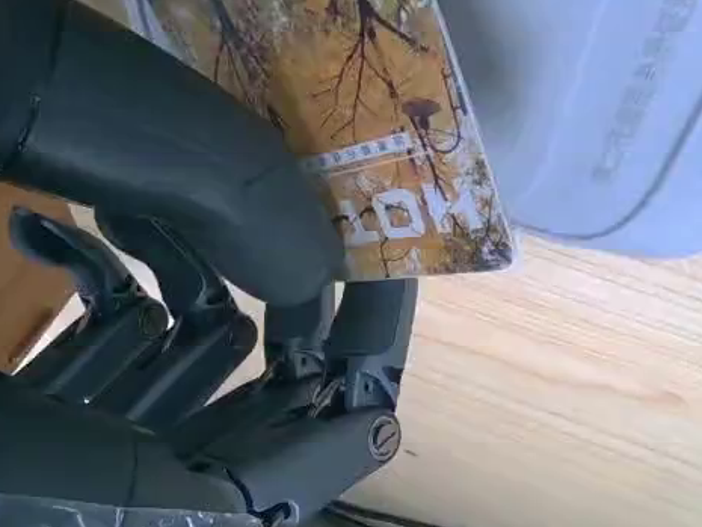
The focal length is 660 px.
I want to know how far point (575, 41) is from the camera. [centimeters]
around 13.2 centimeters
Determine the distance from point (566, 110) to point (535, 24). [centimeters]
around 2.1 centimeters
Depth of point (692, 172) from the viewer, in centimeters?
around 14.3 centimeters
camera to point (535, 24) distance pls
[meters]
around 0.132 meters
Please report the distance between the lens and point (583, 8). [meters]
around 0.126 meters
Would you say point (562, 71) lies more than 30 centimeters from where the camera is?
no
